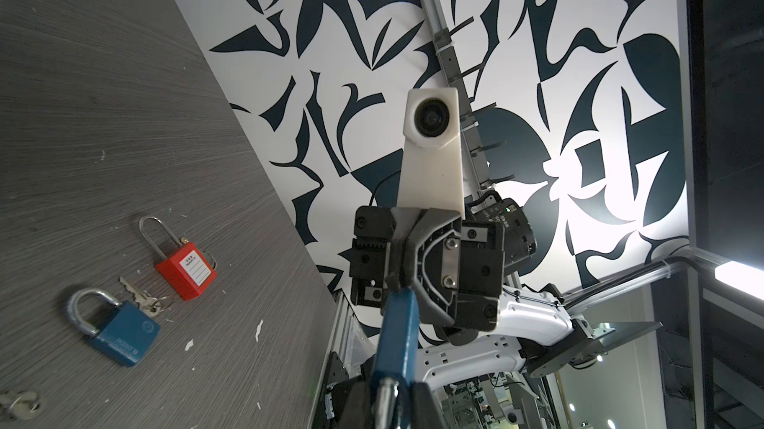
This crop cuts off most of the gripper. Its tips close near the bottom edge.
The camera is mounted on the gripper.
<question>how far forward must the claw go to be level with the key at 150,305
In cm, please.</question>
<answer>14.8 centimeters</answer>
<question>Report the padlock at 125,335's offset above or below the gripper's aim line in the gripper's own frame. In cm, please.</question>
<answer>7.3 centimeters down</answer>
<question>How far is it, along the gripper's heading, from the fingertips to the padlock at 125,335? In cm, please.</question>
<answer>10.6 centimeters</answer>
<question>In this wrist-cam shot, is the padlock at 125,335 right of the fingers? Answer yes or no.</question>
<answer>no</answer>
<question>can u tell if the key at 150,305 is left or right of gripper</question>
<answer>left</answer>
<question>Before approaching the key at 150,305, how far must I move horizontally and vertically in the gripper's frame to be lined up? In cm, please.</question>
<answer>21.8 centimeters to the left / 8.0 centimeters down</answer>
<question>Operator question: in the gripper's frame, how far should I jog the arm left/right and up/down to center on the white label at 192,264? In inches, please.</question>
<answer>8.1 inches to the left / 2.6 inches down</answer>
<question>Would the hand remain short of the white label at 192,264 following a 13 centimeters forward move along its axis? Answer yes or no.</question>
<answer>yes</answer>
